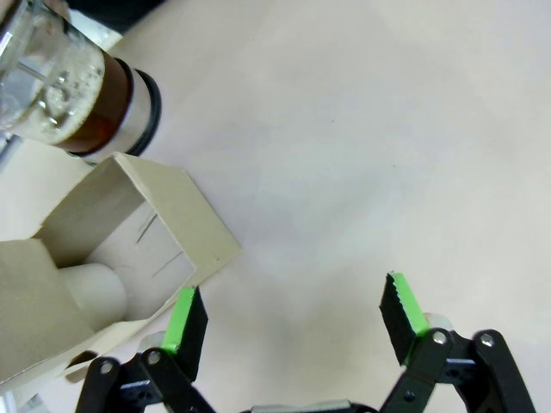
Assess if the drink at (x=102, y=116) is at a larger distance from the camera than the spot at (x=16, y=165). no
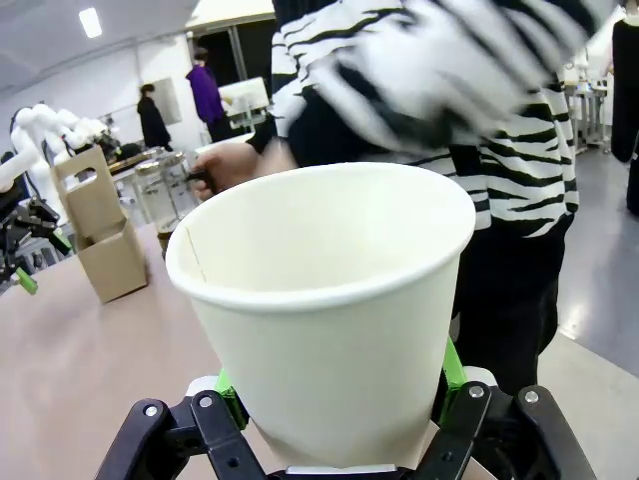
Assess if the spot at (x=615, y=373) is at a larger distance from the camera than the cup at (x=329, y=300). yes
